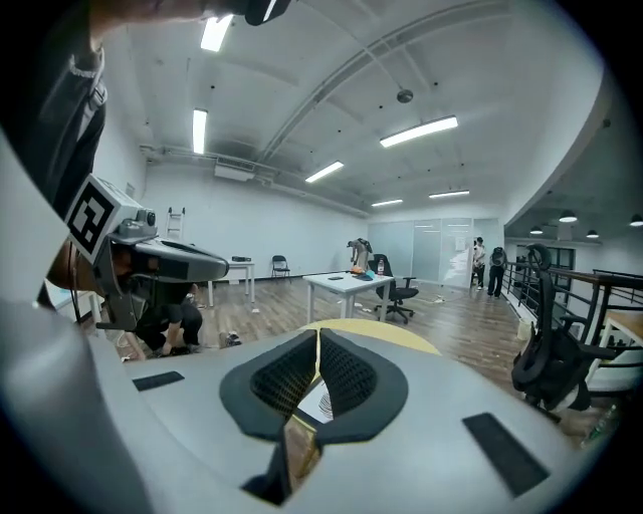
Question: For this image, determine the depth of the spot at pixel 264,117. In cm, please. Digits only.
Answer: 214.5

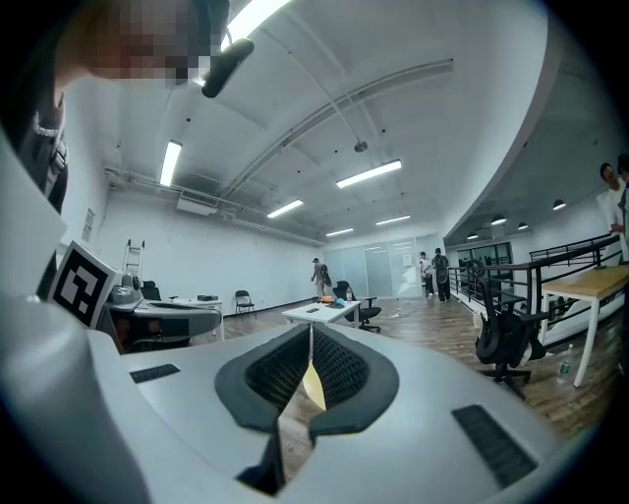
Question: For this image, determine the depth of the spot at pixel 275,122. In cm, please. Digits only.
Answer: 188.2

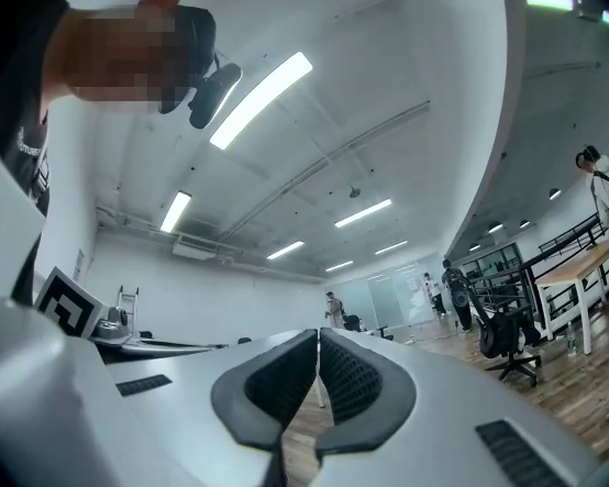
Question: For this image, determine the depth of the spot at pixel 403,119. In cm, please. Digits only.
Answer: 189.1

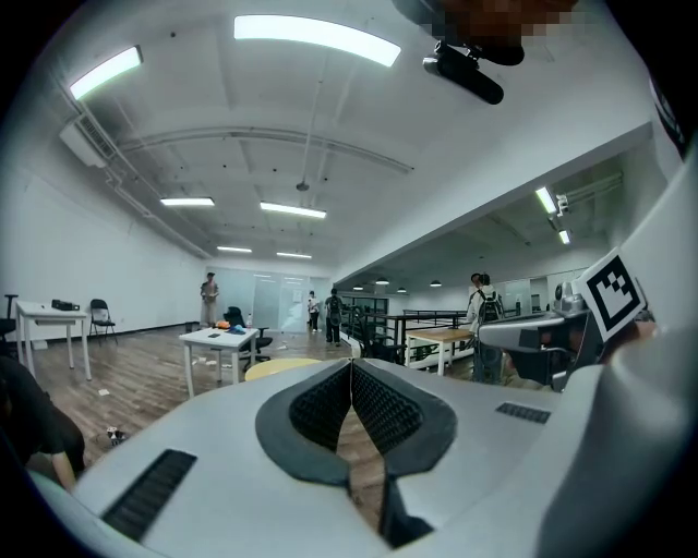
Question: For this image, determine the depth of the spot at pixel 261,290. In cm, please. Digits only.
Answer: 575.1

